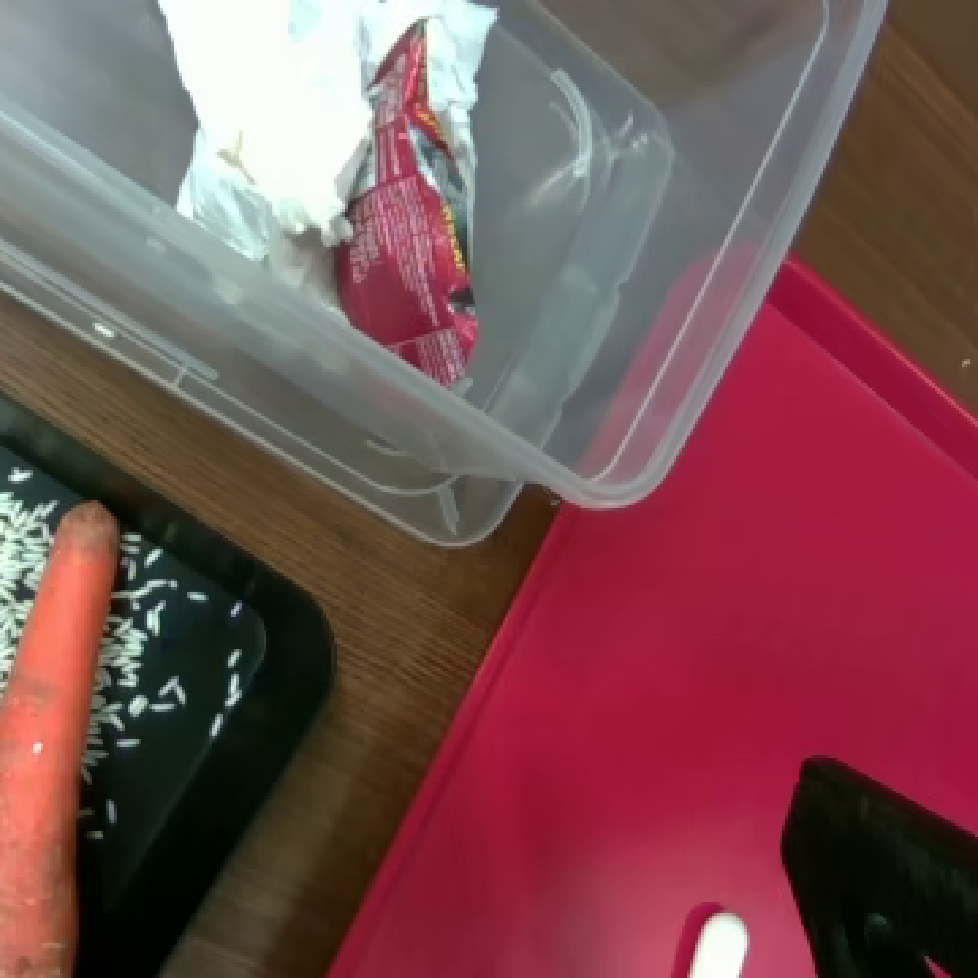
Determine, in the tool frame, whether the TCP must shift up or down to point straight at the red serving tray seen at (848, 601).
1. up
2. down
2
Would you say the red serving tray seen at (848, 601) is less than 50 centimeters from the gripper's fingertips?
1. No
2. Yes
2
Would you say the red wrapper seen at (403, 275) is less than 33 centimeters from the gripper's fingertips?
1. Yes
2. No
1
